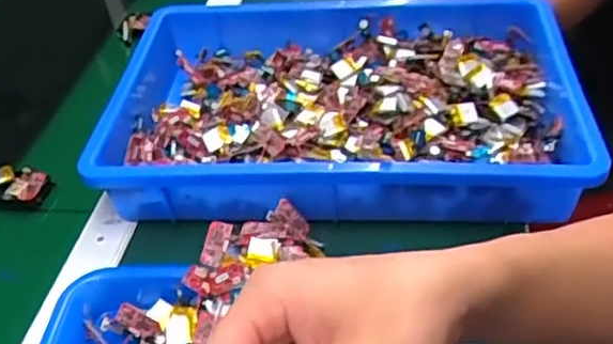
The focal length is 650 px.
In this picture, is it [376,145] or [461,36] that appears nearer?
[376,145]

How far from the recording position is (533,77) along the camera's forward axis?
54.7cm

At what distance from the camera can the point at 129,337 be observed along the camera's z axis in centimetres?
42.0

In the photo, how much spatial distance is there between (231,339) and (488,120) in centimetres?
33.8

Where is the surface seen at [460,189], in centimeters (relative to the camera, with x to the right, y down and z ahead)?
(10.7, 1.2, 45.4)

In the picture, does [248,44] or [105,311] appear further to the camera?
[248,44]

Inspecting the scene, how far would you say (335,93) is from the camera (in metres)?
0.584

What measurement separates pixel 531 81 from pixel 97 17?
1.085 m

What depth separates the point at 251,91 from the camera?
0.588 m

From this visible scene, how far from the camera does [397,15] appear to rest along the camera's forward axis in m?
0.608

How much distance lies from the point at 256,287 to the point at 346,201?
0.218 meters

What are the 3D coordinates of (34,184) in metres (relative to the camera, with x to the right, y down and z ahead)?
(-0.228, 0.010, 0.548)

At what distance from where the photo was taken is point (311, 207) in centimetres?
48.2

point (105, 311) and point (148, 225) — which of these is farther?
point (148, 225)

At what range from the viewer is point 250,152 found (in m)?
0.514

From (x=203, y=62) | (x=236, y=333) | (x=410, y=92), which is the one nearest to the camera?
(x=236, y=333)

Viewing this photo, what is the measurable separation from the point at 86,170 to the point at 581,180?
0.343 meters

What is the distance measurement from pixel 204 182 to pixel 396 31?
0.830 ft

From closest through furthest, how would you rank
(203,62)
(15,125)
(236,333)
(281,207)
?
(236,333) < (281,207) < (203,62) < (15,125)

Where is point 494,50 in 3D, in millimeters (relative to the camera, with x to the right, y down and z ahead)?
(171, -110, 595)

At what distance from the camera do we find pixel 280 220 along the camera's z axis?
43.0 cm

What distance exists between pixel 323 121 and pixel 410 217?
0.113 metres

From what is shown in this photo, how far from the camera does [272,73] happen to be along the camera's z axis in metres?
0.585
